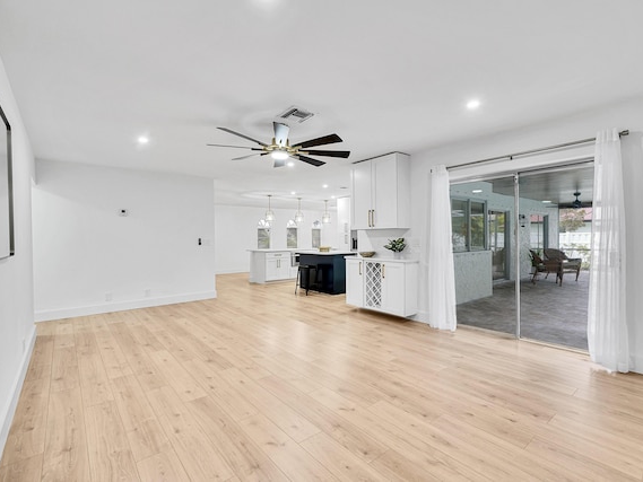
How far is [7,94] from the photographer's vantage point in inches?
102

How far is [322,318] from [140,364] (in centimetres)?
269

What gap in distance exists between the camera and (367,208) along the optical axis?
5457 mm

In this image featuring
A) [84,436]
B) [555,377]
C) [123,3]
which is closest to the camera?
[123,3]

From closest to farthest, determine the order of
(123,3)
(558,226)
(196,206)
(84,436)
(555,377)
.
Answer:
(123,3) < (84,436) < (555,377) < (558,226) < (196,206)

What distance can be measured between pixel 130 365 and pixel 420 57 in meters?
3.88

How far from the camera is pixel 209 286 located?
22.4 ft

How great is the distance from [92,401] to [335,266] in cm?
542

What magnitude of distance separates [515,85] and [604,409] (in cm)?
269

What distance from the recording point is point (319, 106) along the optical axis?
3.24 metres

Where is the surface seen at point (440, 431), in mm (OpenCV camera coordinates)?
(796, 1286, 2204)

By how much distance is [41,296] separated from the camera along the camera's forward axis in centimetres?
499

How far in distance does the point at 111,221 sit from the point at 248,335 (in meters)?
3.44

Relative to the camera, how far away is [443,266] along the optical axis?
458 centimetres

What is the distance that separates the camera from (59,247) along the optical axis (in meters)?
5.15

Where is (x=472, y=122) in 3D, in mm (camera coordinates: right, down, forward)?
(1715, -1347, 3726)

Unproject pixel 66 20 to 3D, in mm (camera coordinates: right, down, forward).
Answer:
(-1549, -1335, 1921)

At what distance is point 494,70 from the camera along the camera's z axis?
2595 millimetres

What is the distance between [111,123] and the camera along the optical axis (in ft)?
11.9

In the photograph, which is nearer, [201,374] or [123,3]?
[123,3]

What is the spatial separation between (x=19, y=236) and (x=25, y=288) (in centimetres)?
76

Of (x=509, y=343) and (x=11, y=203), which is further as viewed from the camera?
(x=509, y=343)

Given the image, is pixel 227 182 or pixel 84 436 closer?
pixel 84 436
